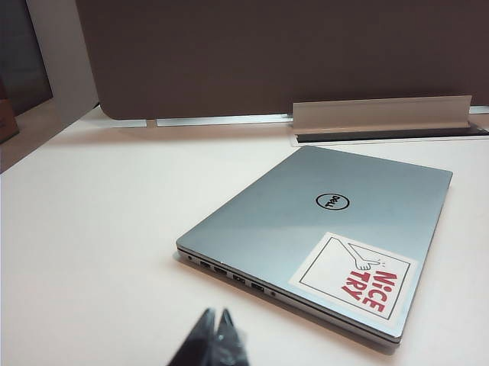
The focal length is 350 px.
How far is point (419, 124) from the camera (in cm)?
76.0
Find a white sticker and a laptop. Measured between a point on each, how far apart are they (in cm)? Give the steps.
White sticker: at (359, 276), depth ≈ 31.2 cm
Laptop: at (328, 235), depth ≈ 36.8 cm
Gap in the image plane ≈ 3.1 cm
Depth gap = 36.8 - 31.2 = 5.6 cm
Straight-line distance = √(gap in the image plane² + depth gap²) = √(3.1² + 5.6²) = 6.4 cm
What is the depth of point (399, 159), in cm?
59.6
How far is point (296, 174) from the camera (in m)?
0.51
